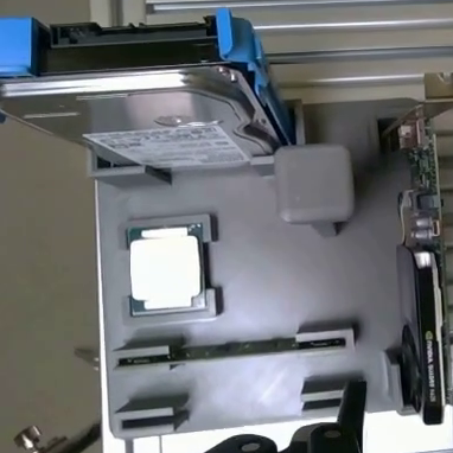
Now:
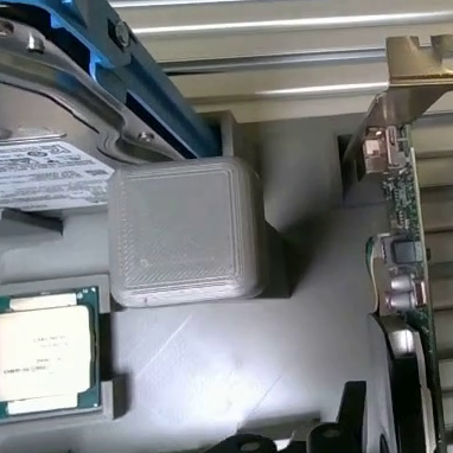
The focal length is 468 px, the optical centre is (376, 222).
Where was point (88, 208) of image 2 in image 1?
[197, 166]
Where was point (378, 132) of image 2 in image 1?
[411, 122]
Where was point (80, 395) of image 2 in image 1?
[193, 298]
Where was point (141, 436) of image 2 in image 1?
[232, 329]
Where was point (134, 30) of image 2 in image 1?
hidden
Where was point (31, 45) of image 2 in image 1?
[232, 78]
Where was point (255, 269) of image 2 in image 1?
[353, 204]
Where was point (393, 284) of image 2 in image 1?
[417, 222]
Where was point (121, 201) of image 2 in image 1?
[284, 165]
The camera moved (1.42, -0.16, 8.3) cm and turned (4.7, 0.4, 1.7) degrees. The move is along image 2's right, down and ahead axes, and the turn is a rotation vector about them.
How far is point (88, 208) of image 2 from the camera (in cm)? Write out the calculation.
In image 1: (197, 166)
Lens distortion: small
Without the rotation = (197, 166) rotated by (-4.7, -0.4, -1.7) degrees = (193, 210)
Shift in x = 193 - 88 = 105 px
Pixels from centre = 193 - 376 = -183 px
Depth = (focal length · move right - pixels from centre · move ahead) / shift = (468 · 1.42 - (-183) · 8.3) / 105 = (664.56 - (-1518.9)) / 105 = 2183.46 / 105 = 20.8 cm
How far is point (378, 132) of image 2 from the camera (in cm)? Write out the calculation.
In image 1: (411, 122)
Lens distortion: small
Without the rotation = (411, 122) rotated by (-4.7, -0.4, -1.7) degrees = (405, 161)
Shift in y = 161 - 132 = 29 px
Pixels from centre = 161 - 222 = -61 px
Depth = (focal length · move down - pixels from centre · move ahead) / shift = (468 · (-0.16) - (-61) · 8.3) / 29 = (-74.88 - (-506.3)) / 29 = 431.42 / 29 = 14.9 cm
